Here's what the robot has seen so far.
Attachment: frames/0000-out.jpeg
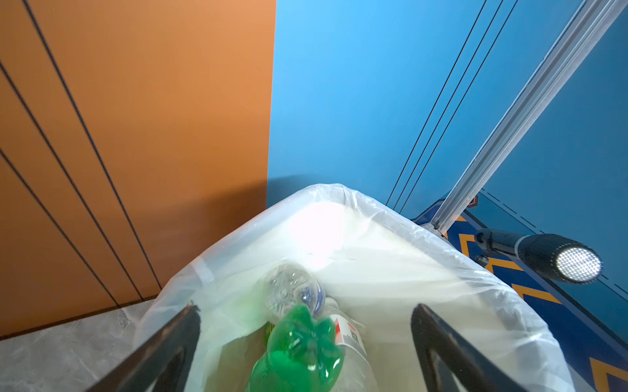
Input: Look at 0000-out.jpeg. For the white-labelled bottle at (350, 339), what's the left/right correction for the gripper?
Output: 52 mm to the right
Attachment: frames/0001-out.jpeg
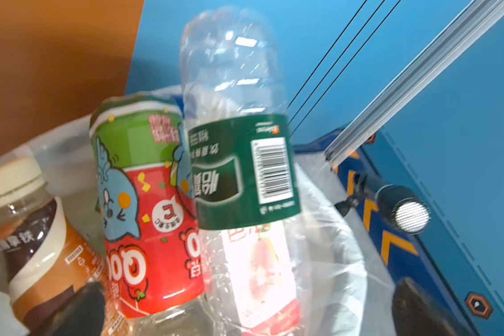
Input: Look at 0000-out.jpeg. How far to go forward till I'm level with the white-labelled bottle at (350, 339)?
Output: about 93 mm
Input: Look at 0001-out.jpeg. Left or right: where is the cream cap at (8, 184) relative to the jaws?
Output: left
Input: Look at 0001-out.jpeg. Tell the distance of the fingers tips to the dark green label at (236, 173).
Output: about 72 mm
